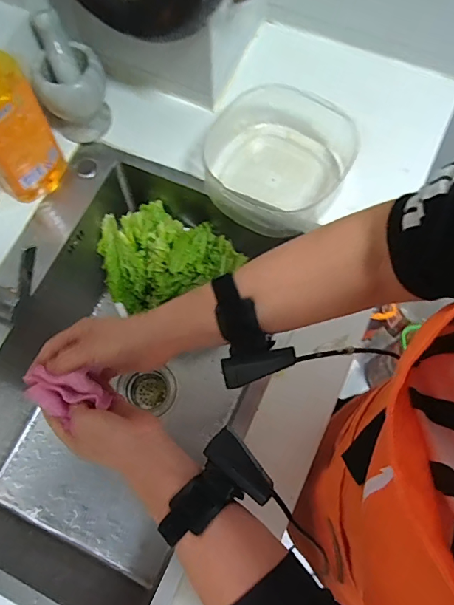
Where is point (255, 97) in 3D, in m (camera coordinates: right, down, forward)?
(0.043, -0.320, 0.714)

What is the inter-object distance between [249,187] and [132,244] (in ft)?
0.722

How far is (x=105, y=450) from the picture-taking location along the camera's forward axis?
1.207 ft

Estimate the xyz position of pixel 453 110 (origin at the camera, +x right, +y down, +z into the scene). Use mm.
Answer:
(386, -324, 794)

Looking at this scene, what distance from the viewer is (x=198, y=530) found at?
0.323 metres

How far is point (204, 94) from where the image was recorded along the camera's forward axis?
0.749 metres

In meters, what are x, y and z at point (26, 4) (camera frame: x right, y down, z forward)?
(-0.277, -0.406, 0.619)

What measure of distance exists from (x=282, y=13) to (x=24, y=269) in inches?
25.22

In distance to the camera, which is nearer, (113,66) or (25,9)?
(25,9)

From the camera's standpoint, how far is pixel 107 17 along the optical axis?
61.0 centimetres

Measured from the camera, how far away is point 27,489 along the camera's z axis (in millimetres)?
684

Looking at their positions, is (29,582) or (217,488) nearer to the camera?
(217,488)

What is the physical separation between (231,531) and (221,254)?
468 mm

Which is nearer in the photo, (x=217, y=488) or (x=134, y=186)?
(x=217, y=488)

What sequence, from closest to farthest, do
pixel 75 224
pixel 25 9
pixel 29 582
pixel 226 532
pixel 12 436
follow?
1. pixel 226 532
2. pixel 29 582
3. pixel 25 9
4. pixel 12 436
5. pixel 75 224

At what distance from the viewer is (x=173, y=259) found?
0.703m

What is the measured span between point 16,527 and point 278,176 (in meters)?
0.707

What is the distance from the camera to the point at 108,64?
75.7cm

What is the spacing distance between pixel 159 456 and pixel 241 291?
164 mm

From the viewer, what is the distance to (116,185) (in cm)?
77.0

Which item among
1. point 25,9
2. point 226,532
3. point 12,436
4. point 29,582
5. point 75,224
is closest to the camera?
point 226,532

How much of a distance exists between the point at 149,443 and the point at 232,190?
1.458 feet

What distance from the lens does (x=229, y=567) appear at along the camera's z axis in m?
0.300
